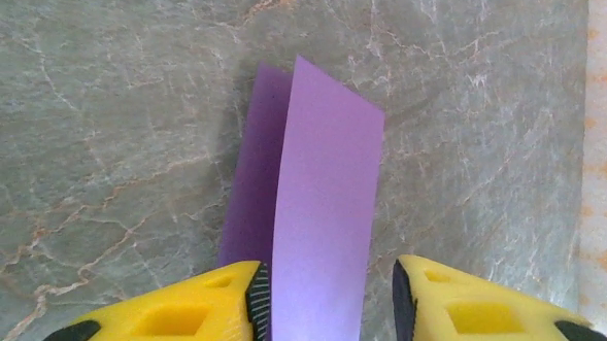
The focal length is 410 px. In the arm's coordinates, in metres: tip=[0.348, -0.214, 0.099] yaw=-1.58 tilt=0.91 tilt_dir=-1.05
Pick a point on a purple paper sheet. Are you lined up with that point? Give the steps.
Purple paper sheet: at (333, 136)
Spot straight below the gripper: (163, 216)
Offset right in the picture ≈ 0.078 m
Offset up in the picture ≈ 0.027 m
Picture right, in the arm's axes = (cos(yaw), sin(yaw)) = (cos(-1.58), sin(-1.58)) = (-0.009, -1.000)
Picture up, in the arm's axes = (-sin(yaw), cos(yaw)) = (1.000, -0.009)
Move = offset right * picture right + offset up * picture up = 0.078 * (-0.009, -1.000) + 0.027 * (1.000, -0.009) = (0.026, -0.078) m
Target = tip + move = (0.348, -0.214) + (0.026, -0.078) = (0.374, -0.292) m
Length of the move = sqrt(0.026^2 + (-0.078)^2) = 0.082 m
Lined up (within 0.02 m)? 0.082 >= 0.02, so no
